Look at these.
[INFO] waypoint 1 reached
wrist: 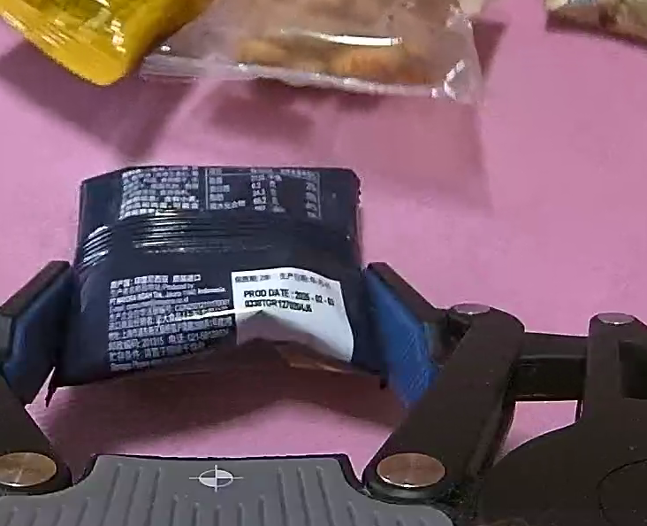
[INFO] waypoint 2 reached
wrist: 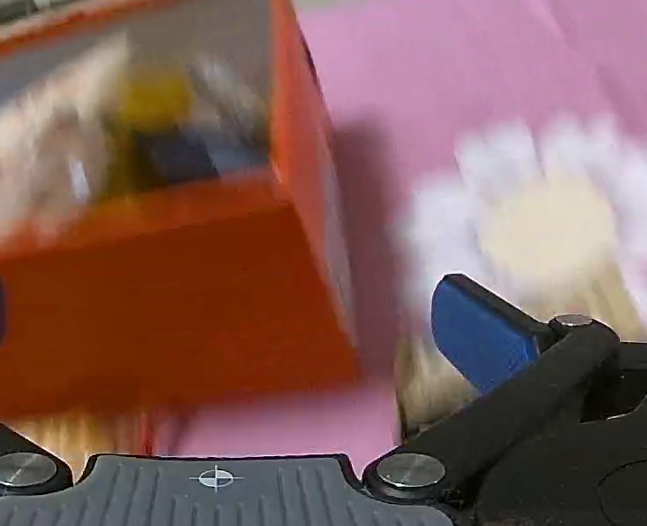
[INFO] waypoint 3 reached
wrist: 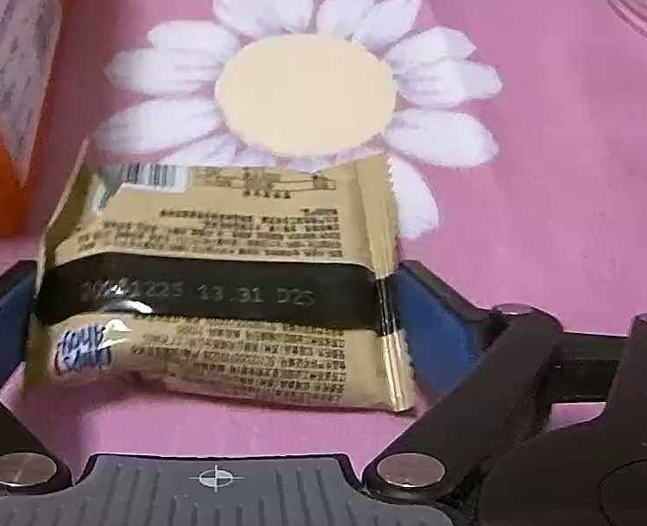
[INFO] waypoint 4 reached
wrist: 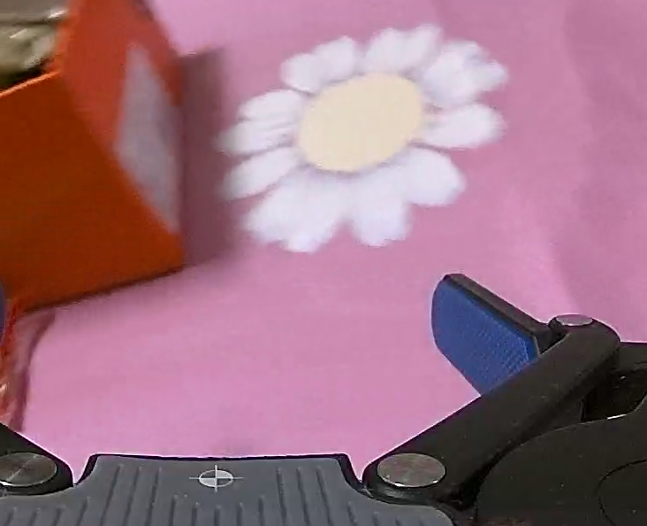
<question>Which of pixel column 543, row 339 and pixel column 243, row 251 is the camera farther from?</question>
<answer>Pixel column 243, row 251</answer>
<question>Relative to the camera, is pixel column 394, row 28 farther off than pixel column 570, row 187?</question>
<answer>Yep</answer>
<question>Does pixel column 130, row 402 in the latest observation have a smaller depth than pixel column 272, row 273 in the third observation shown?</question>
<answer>Nope</answer>
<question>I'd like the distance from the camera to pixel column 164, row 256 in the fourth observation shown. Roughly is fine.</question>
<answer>26 centimeters</answer>
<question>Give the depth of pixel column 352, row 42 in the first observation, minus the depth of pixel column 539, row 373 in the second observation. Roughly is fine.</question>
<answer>11 centimeters</answer>
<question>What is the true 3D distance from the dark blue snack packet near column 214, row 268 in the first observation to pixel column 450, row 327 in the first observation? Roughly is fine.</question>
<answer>5 centimeters</answer>
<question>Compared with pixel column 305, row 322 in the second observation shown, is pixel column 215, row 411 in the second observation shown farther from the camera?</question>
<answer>Yep</answer>
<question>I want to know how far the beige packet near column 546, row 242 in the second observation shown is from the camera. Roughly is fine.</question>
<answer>27 centimeters</answer>
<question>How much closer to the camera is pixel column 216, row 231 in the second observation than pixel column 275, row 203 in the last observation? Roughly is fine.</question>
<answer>10 centimeters</answer>
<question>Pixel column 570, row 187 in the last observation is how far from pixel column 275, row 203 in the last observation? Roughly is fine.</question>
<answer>12 centimeters</answer>
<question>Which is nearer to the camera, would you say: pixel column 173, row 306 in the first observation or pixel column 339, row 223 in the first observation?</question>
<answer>Pixel column 173, row 306 in the first observation</answer>
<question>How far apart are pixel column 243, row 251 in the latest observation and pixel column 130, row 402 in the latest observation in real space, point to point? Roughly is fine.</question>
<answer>8 centimeters</answer>
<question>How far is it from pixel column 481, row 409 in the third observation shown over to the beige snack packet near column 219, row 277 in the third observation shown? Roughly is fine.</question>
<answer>8 centimeters</answer>
